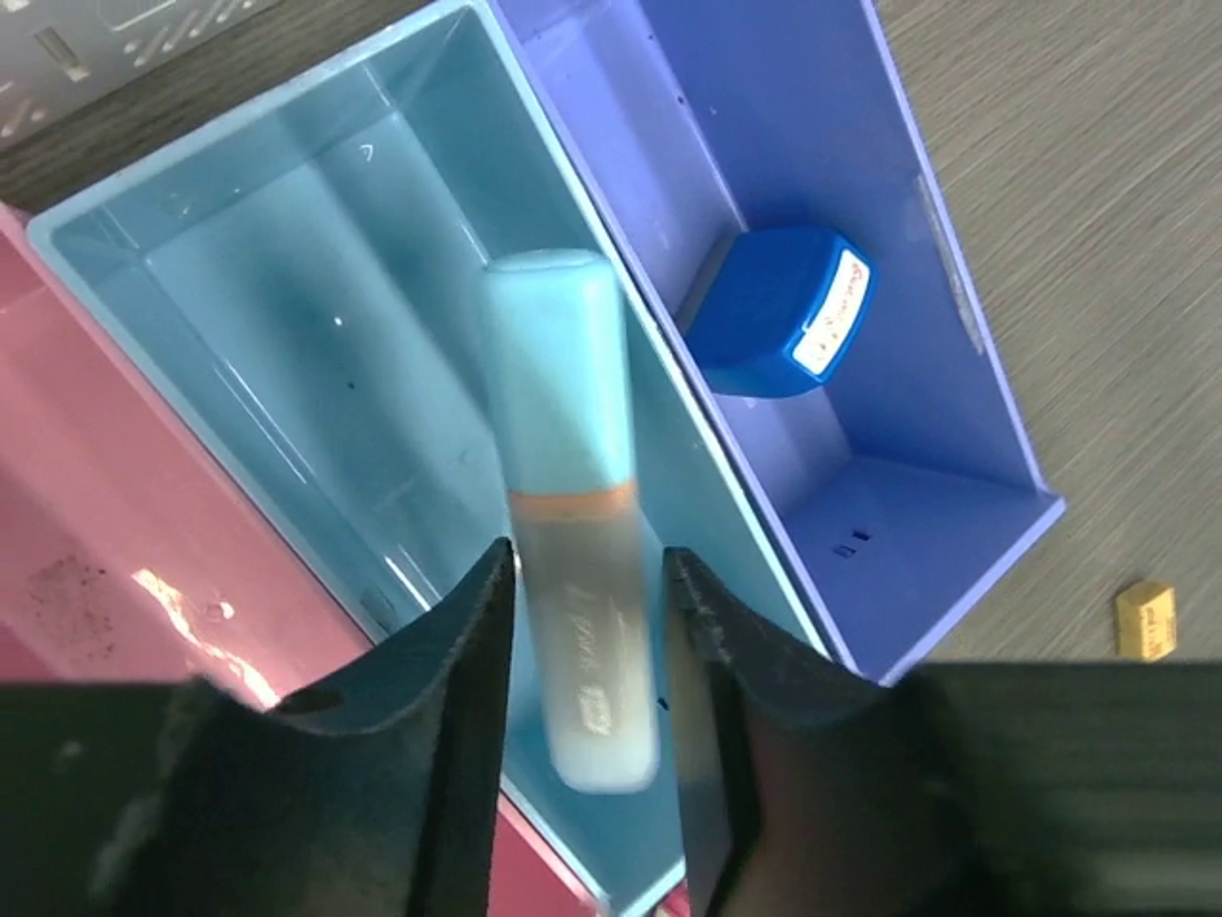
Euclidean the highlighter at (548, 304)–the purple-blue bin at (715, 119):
12 centimetres.
